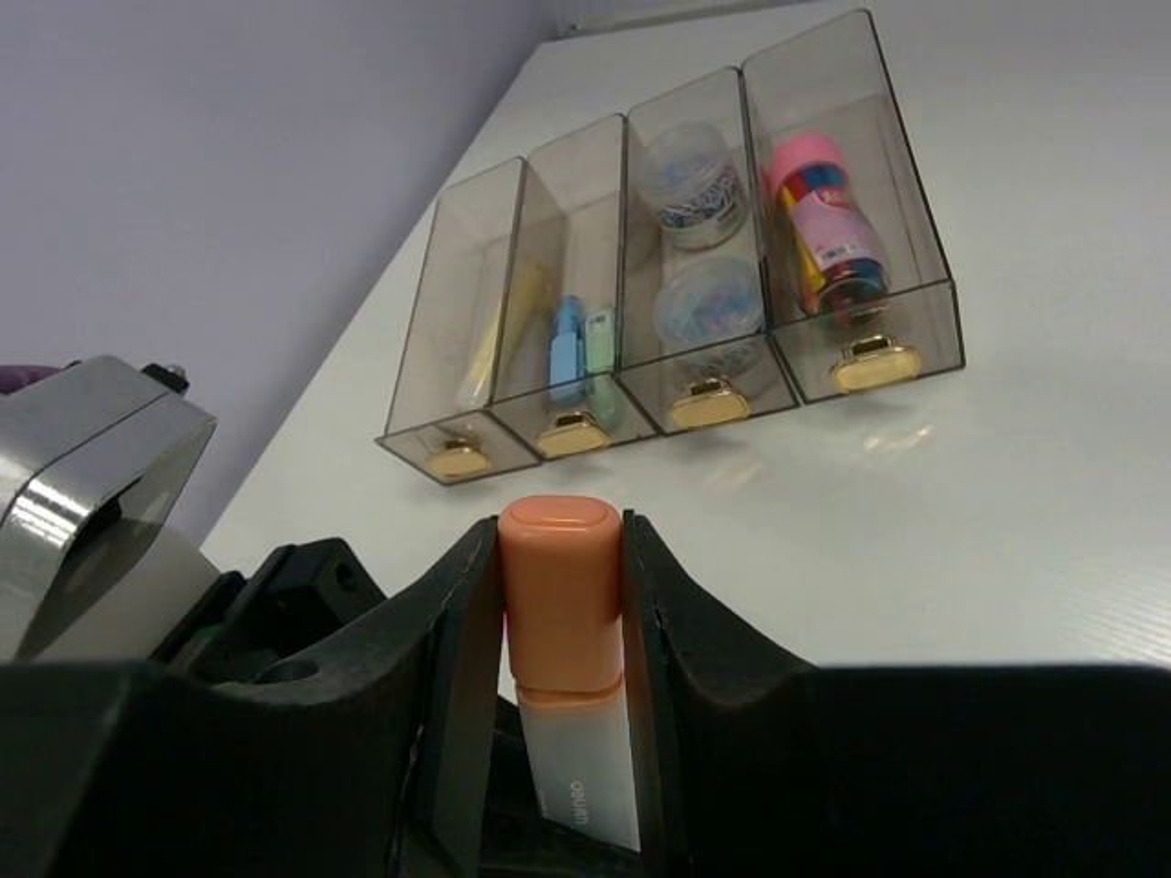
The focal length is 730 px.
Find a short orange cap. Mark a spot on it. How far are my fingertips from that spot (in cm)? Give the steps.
Where the fingertips would meet: at (563, 538), depth ≈ 14.9 cm
Short orange cap: at (558, 540), depth ≈ 13.2 cm
Ahead = object depth − fingertip depth = 13.2 − 14.9 = -1.7 cm
Right of the fingertips ≈ 0.0 cm
Down from the fingertips ≈ -0.2 cm
Distance = √(ahead² + right² + down²) = √((-1.7)² + 0.0² + (-0.2)²) = 1.7 cm
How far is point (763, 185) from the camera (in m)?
0.402
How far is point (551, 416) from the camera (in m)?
0.397
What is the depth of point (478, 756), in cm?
10.4
